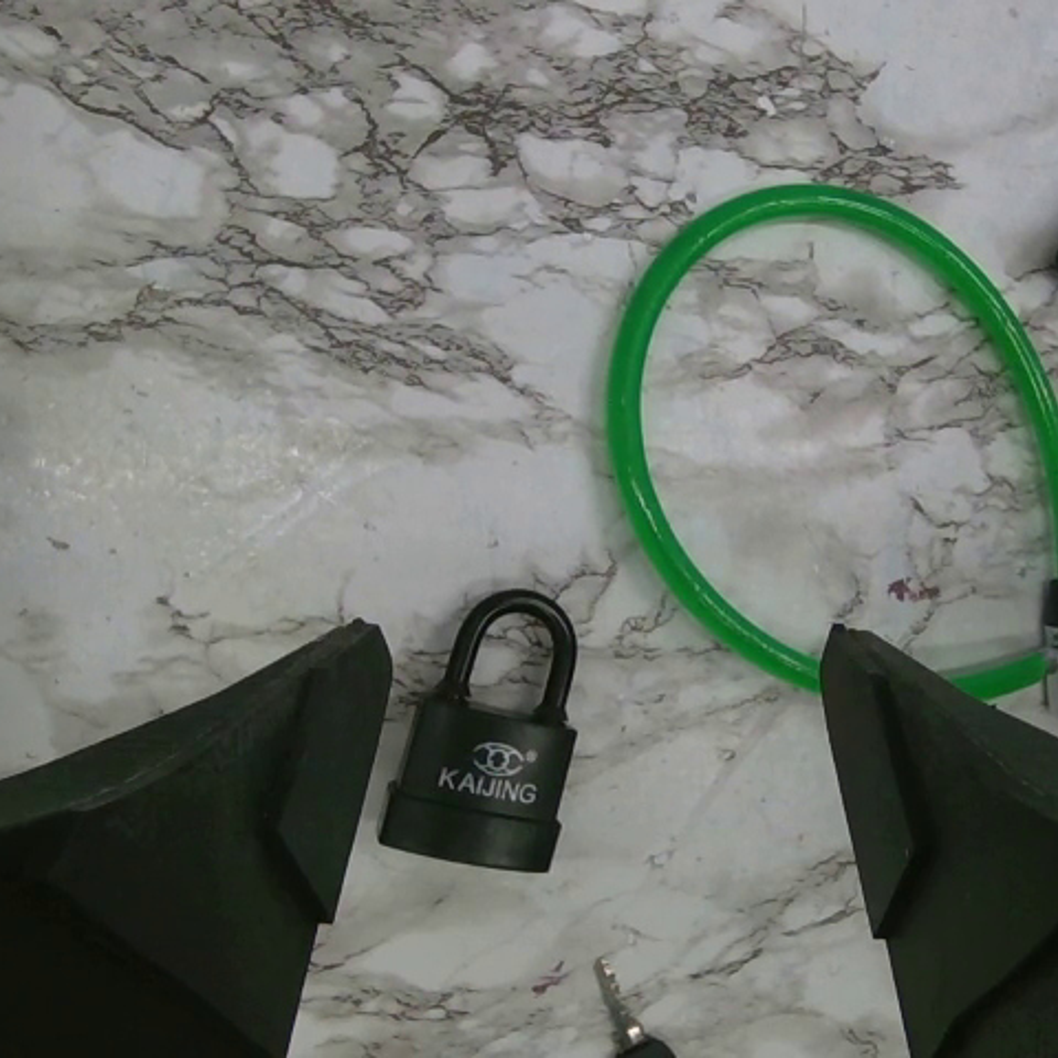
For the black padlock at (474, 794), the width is 2.0 inches.
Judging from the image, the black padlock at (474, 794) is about 3.5 inches long.
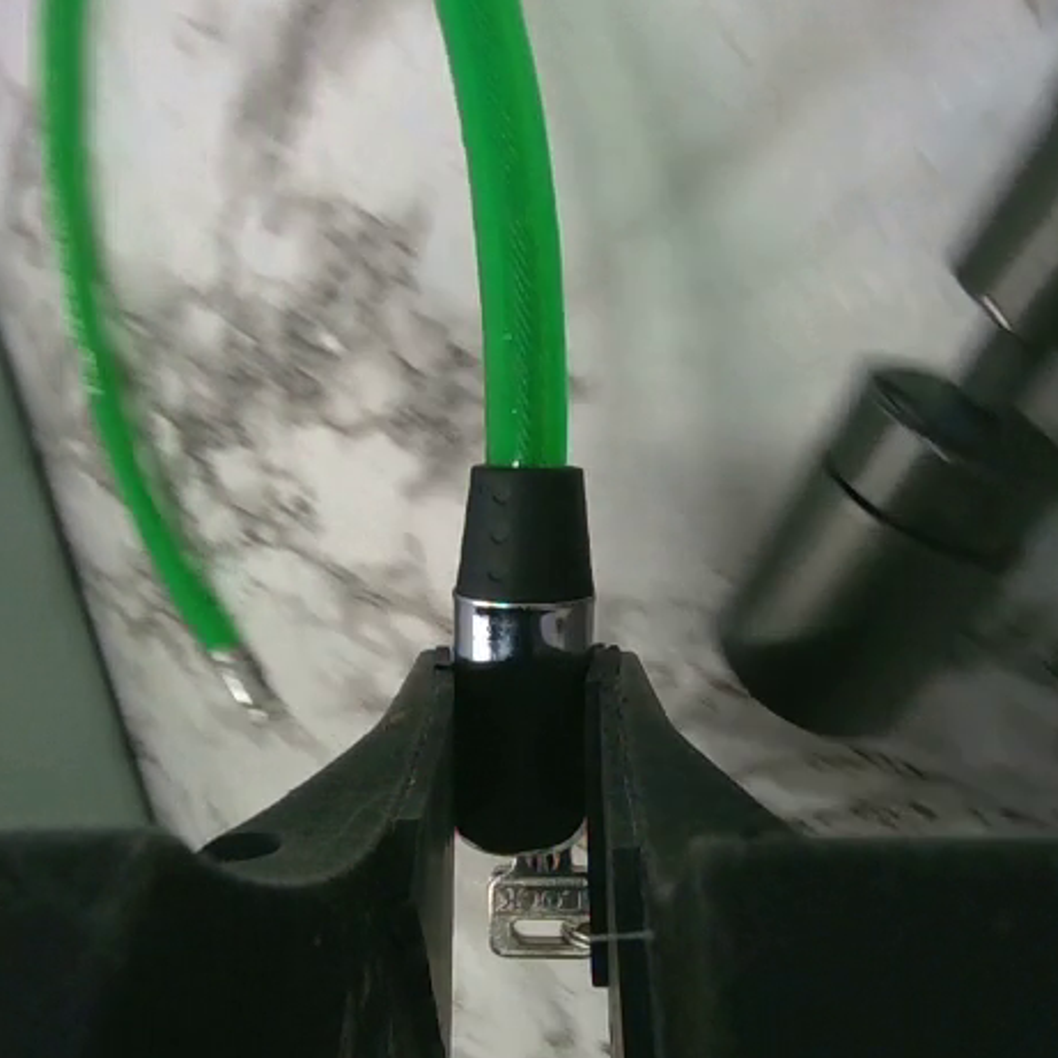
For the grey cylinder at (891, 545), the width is 1.0 inches.
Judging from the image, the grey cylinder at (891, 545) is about 1.7 inches long.
